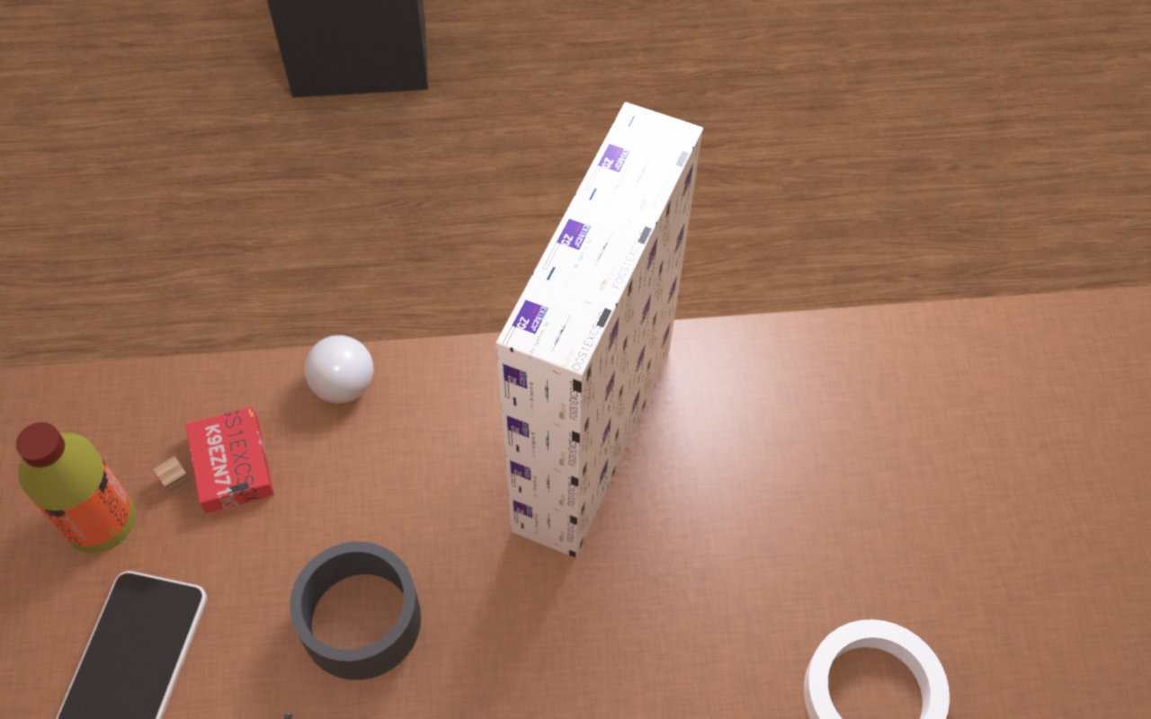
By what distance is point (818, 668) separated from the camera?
0.936 m

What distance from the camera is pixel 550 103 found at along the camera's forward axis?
2.405 metres

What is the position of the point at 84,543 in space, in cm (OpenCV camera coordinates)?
(-38.3, 14.4, 98.3)

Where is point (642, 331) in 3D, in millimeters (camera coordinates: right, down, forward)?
(49, -21, 914)

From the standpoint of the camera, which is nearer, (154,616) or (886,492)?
(154,616)

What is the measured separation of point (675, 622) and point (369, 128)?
1.599 meters

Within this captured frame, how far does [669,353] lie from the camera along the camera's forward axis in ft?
3.614

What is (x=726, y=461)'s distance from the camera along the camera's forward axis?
1049 mm

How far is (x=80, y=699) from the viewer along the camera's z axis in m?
0.933

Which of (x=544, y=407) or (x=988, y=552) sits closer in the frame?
(x=544, y=407)

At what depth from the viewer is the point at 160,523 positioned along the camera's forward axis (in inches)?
39.94

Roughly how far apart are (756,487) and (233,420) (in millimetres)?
435

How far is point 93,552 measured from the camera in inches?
39.34

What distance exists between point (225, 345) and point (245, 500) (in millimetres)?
1157

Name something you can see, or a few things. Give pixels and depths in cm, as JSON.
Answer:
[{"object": "ball", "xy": [339, 368], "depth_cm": 102.9}]

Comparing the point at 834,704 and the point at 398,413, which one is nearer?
the point at 834,704

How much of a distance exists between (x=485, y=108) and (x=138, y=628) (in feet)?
5.245

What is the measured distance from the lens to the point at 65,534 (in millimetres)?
973
